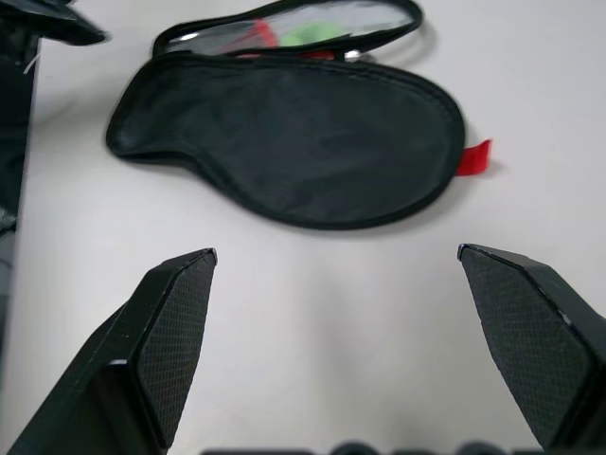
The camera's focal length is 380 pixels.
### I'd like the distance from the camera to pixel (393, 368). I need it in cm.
In camera coordinates, pixel (393, 368) has a depth of 16.4 cm.

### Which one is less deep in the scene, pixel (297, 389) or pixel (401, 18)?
Comparing pixel (297, 389) and pixel (401, 18), the smaller distance from the camera belongs to pixel (297, 389).

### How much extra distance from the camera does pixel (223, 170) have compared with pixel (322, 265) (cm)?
Seen from the camera, pixel (223, 170) lies further off than pixel (322, 265) by about 3.7 cm.

